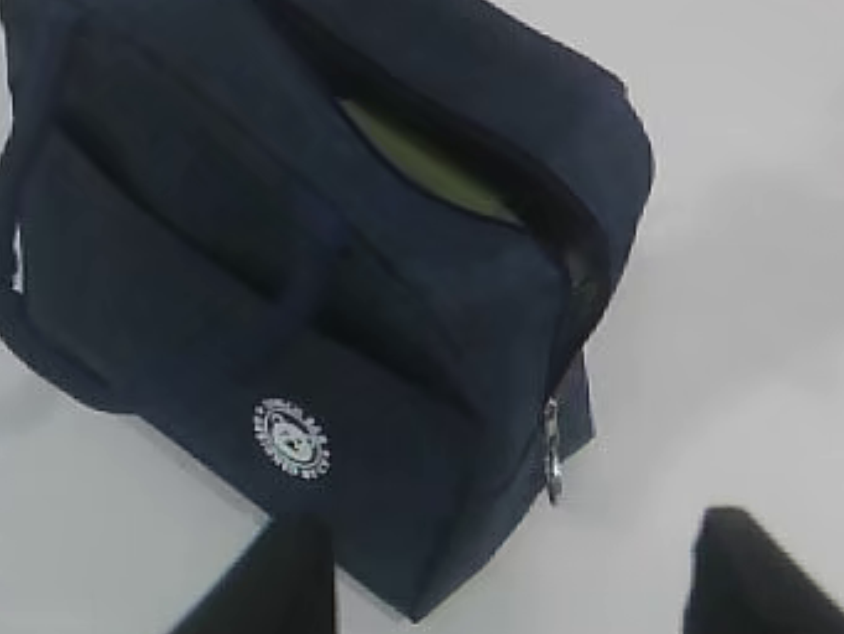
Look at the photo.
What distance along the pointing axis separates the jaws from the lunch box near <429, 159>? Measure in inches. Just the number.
10.9
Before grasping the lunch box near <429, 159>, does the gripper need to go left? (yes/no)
Yes.
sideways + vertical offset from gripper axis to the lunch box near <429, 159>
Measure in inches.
0.9 left, 1.3 down
